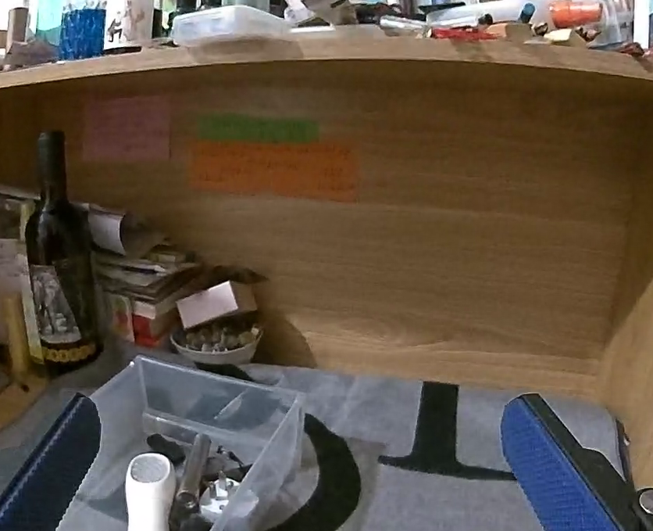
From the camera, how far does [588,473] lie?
0.247 ft

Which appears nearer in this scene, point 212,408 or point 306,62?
point 306,62

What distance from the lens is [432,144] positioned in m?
0.50

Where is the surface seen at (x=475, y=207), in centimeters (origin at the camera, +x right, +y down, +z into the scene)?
(16.4, -6.3, 51.2)

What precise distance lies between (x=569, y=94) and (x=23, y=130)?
2.272 feet

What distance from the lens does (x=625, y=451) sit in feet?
1.23

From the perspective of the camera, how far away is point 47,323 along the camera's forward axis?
44.5cm

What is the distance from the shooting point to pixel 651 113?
0.39 metres

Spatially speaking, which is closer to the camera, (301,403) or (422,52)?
(422,52)

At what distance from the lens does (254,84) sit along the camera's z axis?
52.9cm

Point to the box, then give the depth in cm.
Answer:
[265,475], 32.1 cm

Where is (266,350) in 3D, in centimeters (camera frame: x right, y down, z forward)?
(-7.7, 11.0, 61.4)

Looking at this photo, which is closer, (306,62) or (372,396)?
(306,62)

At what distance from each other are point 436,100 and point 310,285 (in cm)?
26.0

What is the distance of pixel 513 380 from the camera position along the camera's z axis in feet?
1.80

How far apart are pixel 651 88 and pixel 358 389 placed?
1.356 ft

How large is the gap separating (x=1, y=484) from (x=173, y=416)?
381 millimetres

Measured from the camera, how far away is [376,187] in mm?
532
